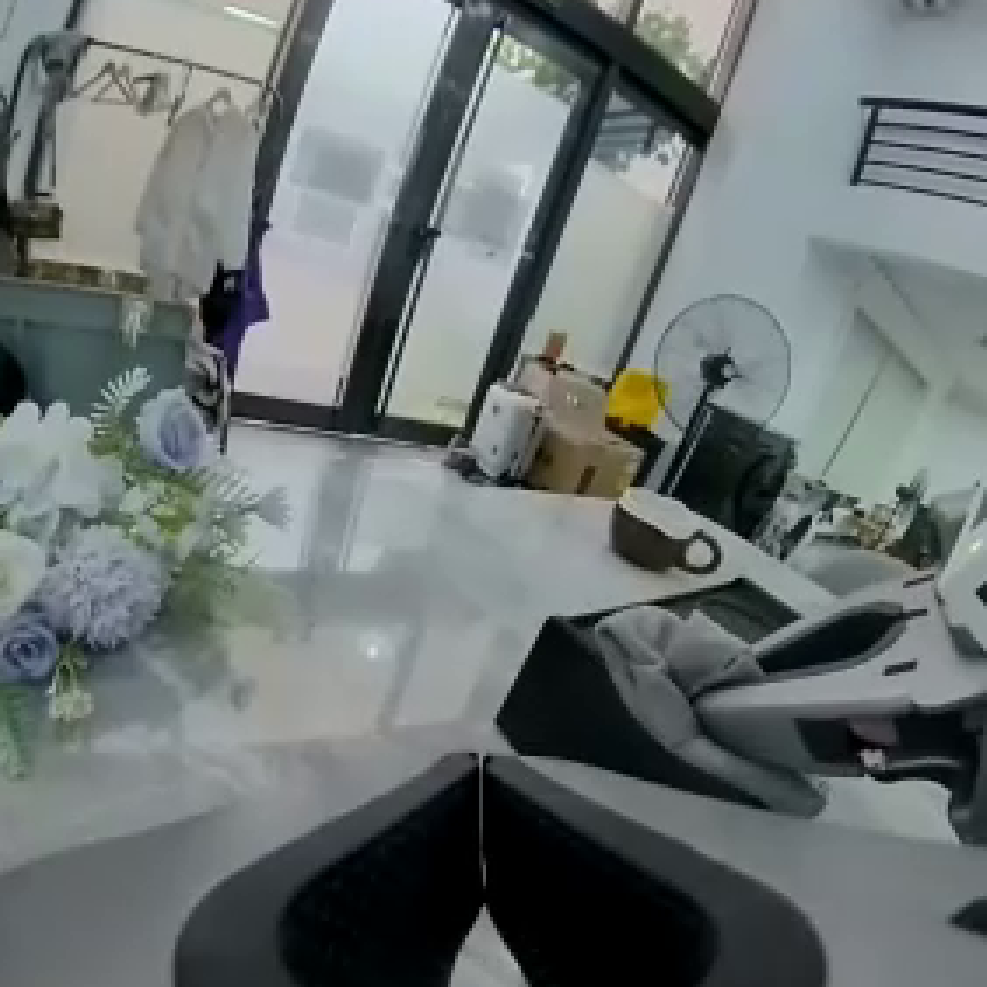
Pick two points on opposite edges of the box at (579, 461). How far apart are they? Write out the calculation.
Actual span ≈ 57.0 cm
Edge pixels: (536, 453), (636, 473)
Span in the image = √((636 - 536)² + (473 - 453)²) = 102 px
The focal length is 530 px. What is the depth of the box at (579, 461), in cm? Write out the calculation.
Distance from the camera = focal length · actual span / span in the image = 530 · 57.0 / 102 = 296.2 cm
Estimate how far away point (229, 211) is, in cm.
176.3
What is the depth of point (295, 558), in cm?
38.0
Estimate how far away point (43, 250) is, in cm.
174.3
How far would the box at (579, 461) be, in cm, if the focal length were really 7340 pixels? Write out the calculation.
Distance from the camera = focal length · actual span / span in the image = 7340 · 57.0 / 102 = 4101.8 cm
